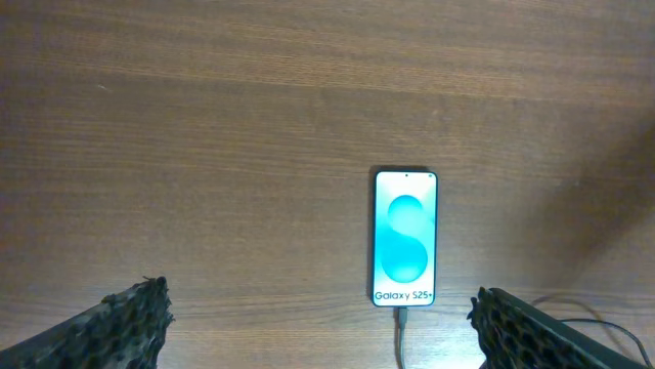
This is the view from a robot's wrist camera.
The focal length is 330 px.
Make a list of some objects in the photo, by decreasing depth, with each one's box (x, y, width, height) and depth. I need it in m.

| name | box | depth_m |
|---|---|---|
| black charging cable | [396, 308, 258, 61] | 0.396 |
| smartphone | [372, 170, 66, 136] | 0.388 |

